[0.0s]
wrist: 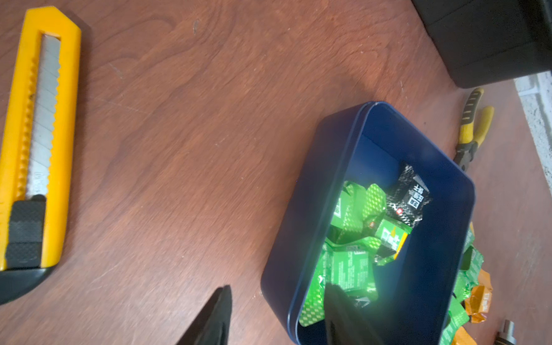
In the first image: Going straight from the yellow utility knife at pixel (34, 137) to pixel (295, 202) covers 17.3 centimetres.
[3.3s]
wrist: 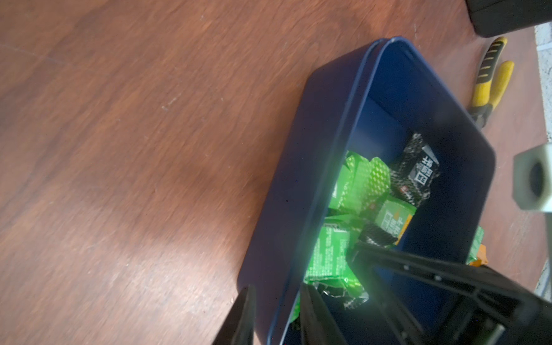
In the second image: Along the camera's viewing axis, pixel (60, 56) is 9.7 centimetres out.
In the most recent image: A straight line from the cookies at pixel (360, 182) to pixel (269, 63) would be 10.8 centimetres long.
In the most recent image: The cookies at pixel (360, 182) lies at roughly 16.6 centimetres from the camera.
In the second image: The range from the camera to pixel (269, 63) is 14.0 centimetres.
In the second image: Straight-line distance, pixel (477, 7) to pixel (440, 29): 5.9 centimetres.
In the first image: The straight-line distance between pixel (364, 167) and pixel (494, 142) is 32.0 centimetres.
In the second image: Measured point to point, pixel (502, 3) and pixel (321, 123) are 26.5 centimetres apart.
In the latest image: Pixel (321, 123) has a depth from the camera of 12.1 centimetres.
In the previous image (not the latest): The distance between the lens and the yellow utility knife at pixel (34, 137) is 12.0 centimetres.
